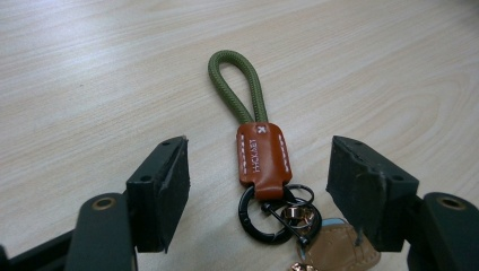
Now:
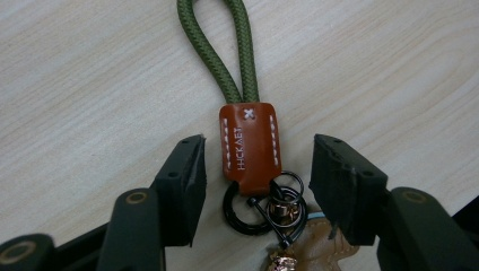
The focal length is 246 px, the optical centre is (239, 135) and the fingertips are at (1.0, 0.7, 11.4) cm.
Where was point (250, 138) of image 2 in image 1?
[263, 147]
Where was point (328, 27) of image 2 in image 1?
[316, 88]
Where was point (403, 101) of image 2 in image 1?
[386, 137]
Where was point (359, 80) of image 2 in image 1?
[347, 121]
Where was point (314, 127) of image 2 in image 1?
[316, 151]
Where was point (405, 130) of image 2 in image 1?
[394, 158]
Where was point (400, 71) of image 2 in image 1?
[377, 117]
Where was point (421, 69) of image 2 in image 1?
[393, 117]
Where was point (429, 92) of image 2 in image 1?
[405, 132]
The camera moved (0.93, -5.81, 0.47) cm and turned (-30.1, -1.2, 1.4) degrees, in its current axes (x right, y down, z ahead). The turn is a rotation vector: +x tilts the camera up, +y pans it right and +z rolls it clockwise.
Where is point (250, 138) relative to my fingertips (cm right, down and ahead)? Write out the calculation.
In image 1: (263, 147)
Lens distortion: small
With the camera's turn undone = (263, 147) rotated by (30.1, 1.2, -1.4) degrees = (270, 7)
Shift in y = 7 − 138 = -131 px
Pixels from centre = 7 − 135 = -128 px
Depth = (focal length × move down − pixels from centre × move ahead) ÷ shift = (246 × (-5.81) − (-128) × 0.47) ÷ (-131) = (-1429.26 − (-60.16)) ÷ (-131) = -1369.1 ÷ (-131) = 10.5 cm
Right of the camera = (x − centre x) × depth ÷ focal length = (250 − 239) × 10.5 ÷ 246 = 0.5 cm
Down from the camera = (y − centre y) × depth ÷ focal length = (138 − 135) × 10.5 ÷ 246 = 0.1 cm
Offset = (right, down, depth) − fingertips = (0.5, 0.1, 10.5) − (1.0, 0.7, 11.4) = (-0.5, -0.6, -0.9) cm
Between the fingers? yes
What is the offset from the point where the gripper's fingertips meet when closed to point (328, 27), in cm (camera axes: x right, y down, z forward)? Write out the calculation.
In image 1: (316, 88)
Lens distortion: small
With the camera's turn undone = (316, 88) rotated by (30.1, 1.2, -1.4) degrees = (343, -82)
Shift in y = -82 − 27 = -109 px
Pixels from centre = -82 − 135 = -217 px
Depth = (focal length × move down − pixels from centre × move ahead) ÷ shift = (246 × (-5.81) − (-217) × 0.47) ÷ (-109) = (-1429.26 − (-101.99)) ÷ (-109) = -1327.27 ÷ (-109) = 12.2 cm
Right of the camera = (x − centre x) × depth ÷ focal length = (328 − 239) × 12.2 ÷ 246 = 4.4 cm
Down from the camera = (y − centre y) × depth ÷ focal length = (27 − 135) × 12.2 ÷ 246 = -5.4 cm
Offset = (right, down, depth) − fingertips = (4.4, -5.4, 12.2) − (1.0, 0.7, 11.4) = (3.4, -6.1, 0.8) cm
Between the fingers? no
